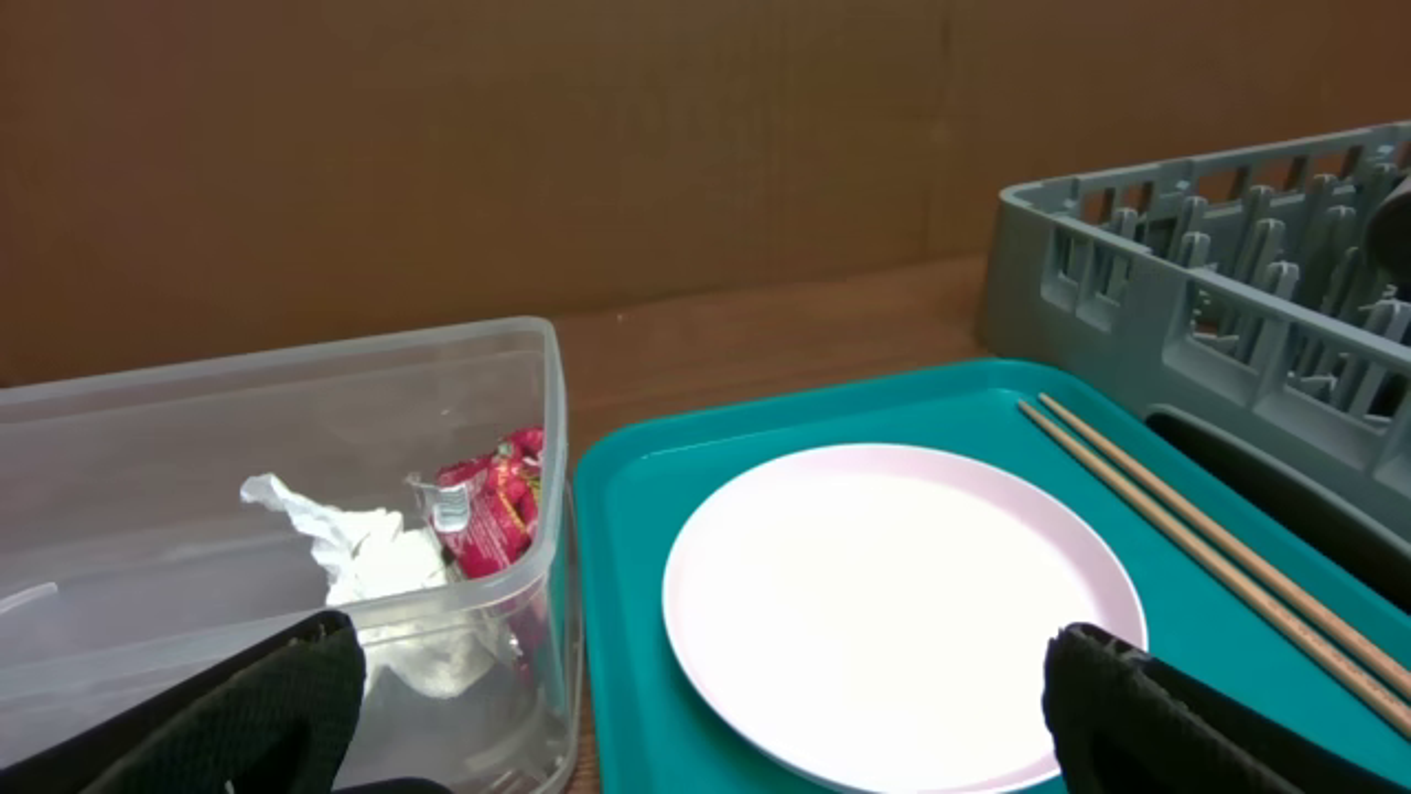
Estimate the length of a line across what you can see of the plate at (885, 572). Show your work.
True span ≈ 18.1 cm
Edges: (664, 617), (1143, 617)
Apparent span = 1143 - 664 = 479 px
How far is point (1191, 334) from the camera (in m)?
0.356
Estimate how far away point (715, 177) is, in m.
0.577
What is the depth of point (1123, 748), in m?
0.079
